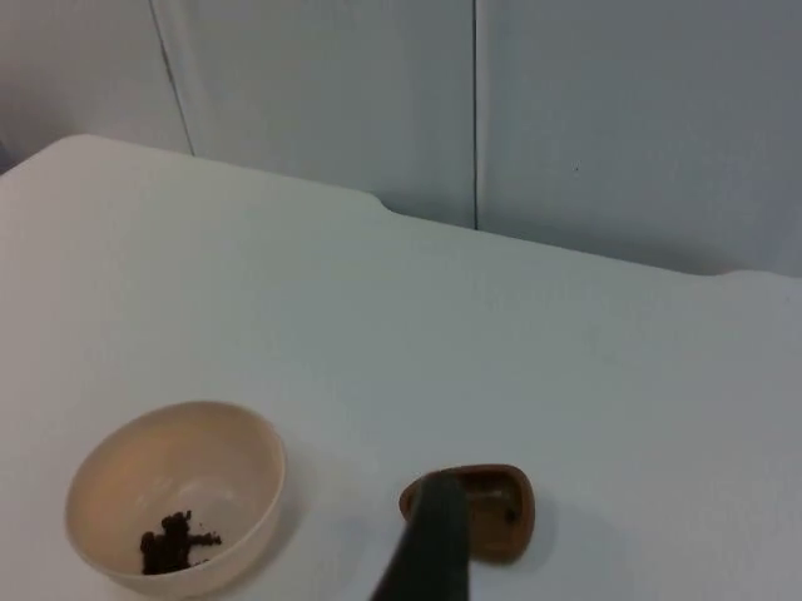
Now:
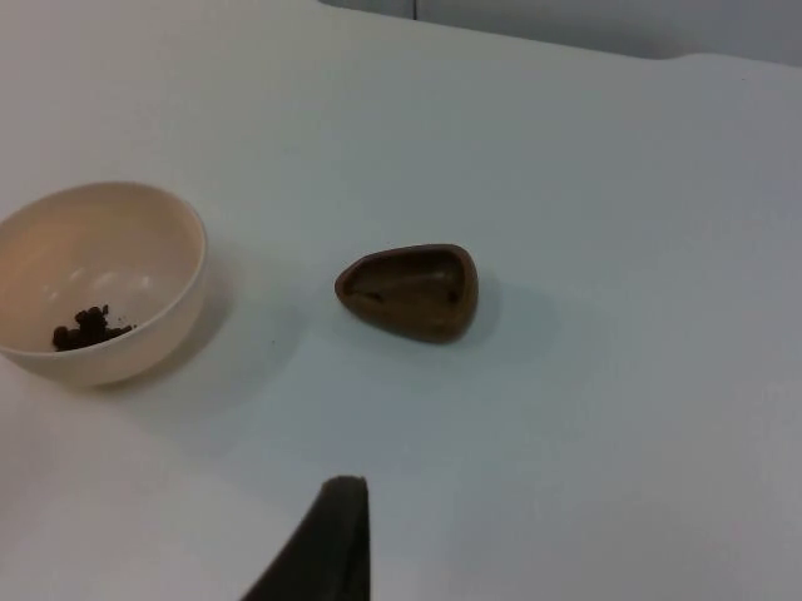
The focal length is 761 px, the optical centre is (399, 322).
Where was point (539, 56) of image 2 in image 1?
[586, 268]
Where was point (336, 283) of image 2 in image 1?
[400, 500]
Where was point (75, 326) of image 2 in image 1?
[161, 531]
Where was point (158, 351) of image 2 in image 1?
[238, 569]
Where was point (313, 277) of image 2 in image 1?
[379, 487]
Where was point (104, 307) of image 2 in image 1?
[187, 512]
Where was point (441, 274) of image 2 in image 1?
[499, 493]
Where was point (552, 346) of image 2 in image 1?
[606, 572]
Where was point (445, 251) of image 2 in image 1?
[503, 472]
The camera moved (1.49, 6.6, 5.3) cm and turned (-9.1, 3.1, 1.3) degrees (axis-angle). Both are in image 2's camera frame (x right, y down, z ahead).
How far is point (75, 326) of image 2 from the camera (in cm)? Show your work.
Same point in image 1: (161, 531)
Lens distortion: small
With the camera's turn undone = (161, 531) rotated by (9.1, -3.1, -1.3) degrees = (126, 414)
Parallax in y = 414 - 326 = 88 px
Pixels from centre = 414 - 322 = 92 px
Depth = (focal length × move down - pixels from centre × move ahead) / parallax = (761 × 6.6 - 92 × 5.3) / 88 = (5022.6 - 487.6) / 88 = 4535 / 88 = 51.5 cm
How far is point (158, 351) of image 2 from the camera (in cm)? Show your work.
Same point in image 1: (238, 569)
Lens distortion: small
With the camera's turn undone = (238, 569) rotated by (9.1, -3.1, -1.3) degrees = (206, 447)
Parallax in y = 447 - 351 = 96 px
Pixels from centre = 447 - 322 = 125 px
Depth = (focal length × move down - pixels from centre × move ahead) / parallax = (761 × 6.6 - 125 × 5.3) / 96 = (5022.6 - 662.5) / 96 = 4360.1 / 96 = 45.4 cm
